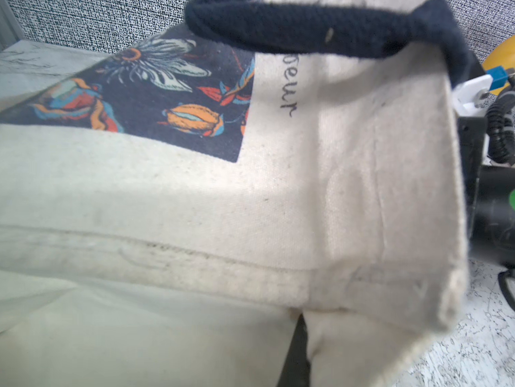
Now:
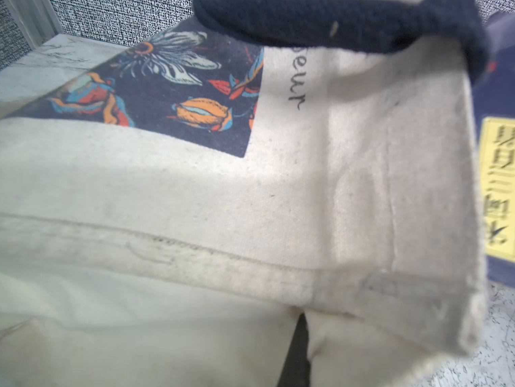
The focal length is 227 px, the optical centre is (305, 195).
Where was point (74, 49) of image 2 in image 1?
[39, 55]
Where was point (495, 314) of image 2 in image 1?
[476, 288]
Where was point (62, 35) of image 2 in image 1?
[25, 41]
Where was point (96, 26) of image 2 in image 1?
[62, 32]
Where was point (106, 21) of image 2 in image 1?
[73, 26]
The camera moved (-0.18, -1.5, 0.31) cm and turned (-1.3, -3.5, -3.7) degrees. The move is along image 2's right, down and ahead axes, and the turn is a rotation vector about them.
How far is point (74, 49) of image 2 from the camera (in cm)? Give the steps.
Match in image 1: (39, 55)
Lens distortion: small, but non-square pixels can throw off triangulation
Depth by eye ≈ 37.3 cm
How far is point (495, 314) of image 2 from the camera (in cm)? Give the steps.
Match in image 1: (476, 288)
Lens distortion: small, but non-square pixels can throw off triangulation
Depth by eye ≈ 25.4 cm
